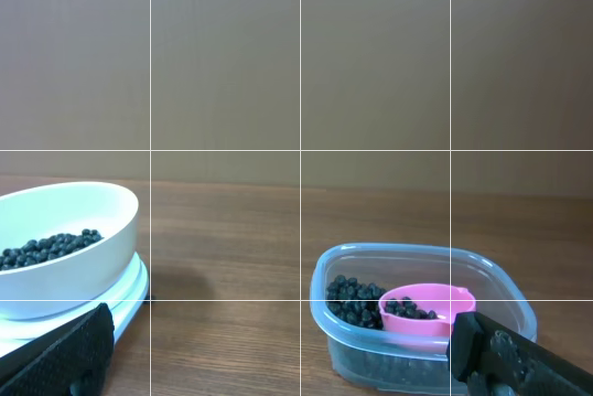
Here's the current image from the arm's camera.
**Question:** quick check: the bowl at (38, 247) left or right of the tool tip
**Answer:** left

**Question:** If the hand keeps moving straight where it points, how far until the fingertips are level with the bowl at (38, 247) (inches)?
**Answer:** 8.8

